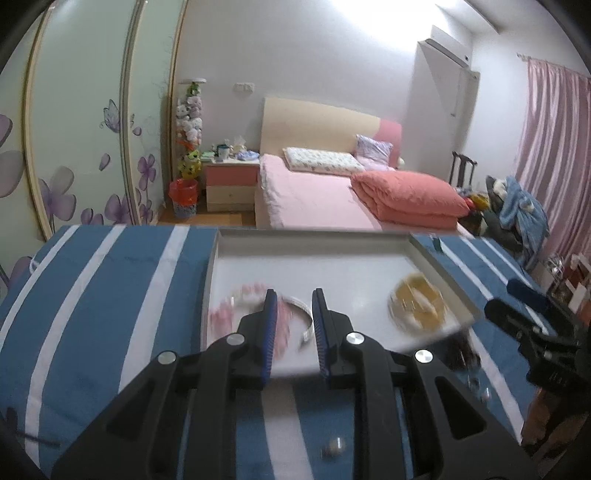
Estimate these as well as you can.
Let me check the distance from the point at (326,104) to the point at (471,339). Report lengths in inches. ~87.1 inches
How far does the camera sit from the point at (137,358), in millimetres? ~155 millimetres
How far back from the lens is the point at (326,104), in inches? ~74.4 inches
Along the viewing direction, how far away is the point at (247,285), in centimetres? ~24.6 centimetres
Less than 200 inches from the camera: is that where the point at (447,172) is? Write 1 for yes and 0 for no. 1
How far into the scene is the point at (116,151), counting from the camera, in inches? ~36.5 inches
